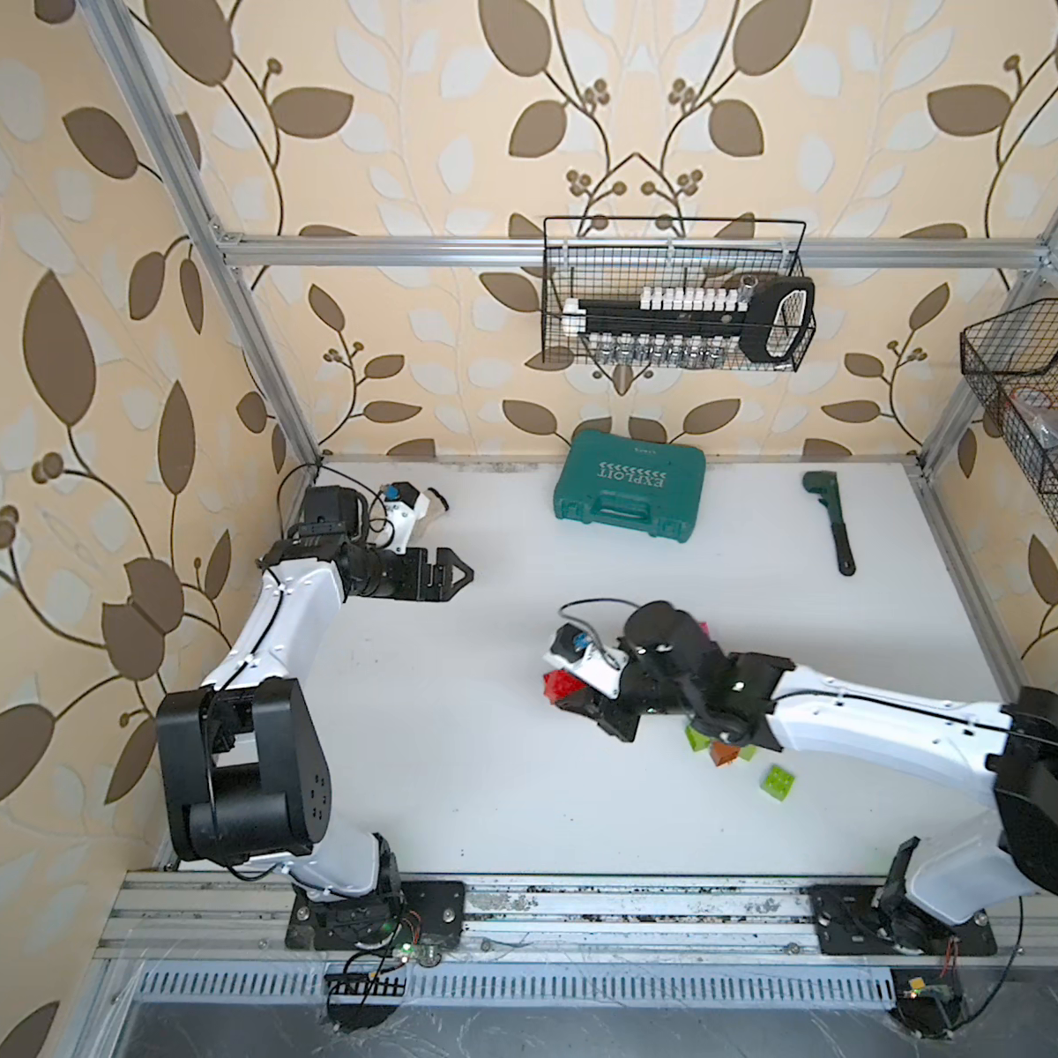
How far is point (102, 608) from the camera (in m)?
0.743
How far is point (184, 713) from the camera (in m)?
0.445
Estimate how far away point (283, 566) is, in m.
0.612
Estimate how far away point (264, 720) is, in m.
0.447
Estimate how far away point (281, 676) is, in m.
0.477
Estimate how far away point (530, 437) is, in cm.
122.1
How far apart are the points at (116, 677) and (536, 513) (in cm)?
63.6
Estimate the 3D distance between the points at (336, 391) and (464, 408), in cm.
22.5
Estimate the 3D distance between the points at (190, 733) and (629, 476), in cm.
80.5
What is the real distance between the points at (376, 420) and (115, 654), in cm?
58.6
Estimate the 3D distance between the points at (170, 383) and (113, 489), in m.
0.180
